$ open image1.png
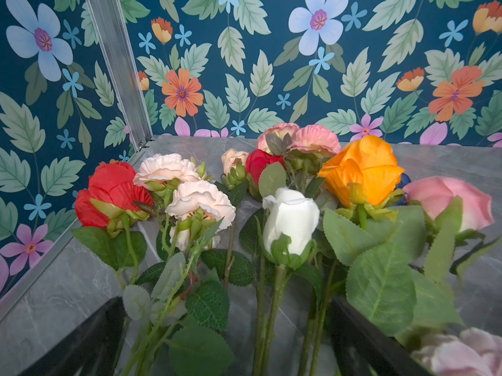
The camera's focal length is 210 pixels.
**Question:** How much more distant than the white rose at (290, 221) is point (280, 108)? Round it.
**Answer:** 10 in

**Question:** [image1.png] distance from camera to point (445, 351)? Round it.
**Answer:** 5 in

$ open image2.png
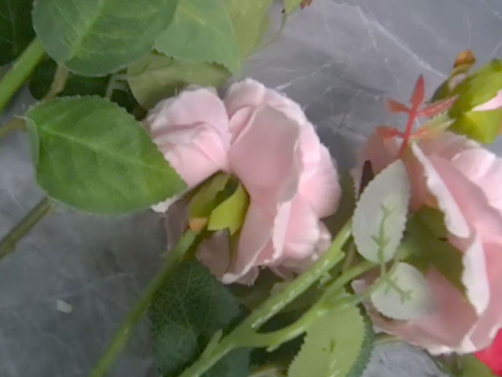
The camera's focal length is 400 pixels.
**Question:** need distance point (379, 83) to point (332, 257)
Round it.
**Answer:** 5 in

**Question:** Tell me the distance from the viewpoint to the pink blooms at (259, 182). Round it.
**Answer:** 5 in

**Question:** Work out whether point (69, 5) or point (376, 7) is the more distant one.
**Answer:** point (376, 7)

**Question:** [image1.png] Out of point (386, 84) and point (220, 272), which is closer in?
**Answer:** point (220, 272)

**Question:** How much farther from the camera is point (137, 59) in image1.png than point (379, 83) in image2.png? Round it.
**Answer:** 6 in

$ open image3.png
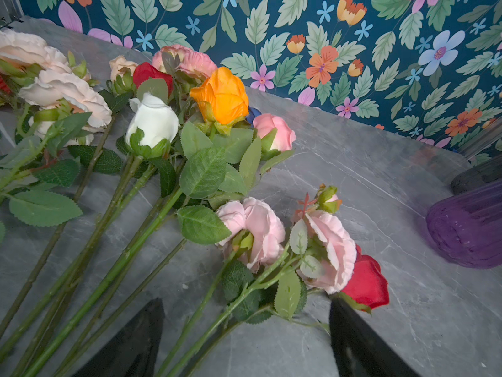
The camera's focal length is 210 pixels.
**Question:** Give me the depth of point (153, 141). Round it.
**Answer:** 8 in

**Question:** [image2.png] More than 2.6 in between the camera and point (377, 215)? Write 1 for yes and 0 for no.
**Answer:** 1

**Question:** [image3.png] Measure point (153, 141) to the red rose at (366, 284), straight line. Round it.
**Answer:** 10 in

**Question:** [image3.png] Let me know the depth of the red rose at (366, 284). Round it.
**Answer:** 8 in

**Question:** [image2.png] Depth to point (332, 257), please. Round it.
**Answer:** 5 in

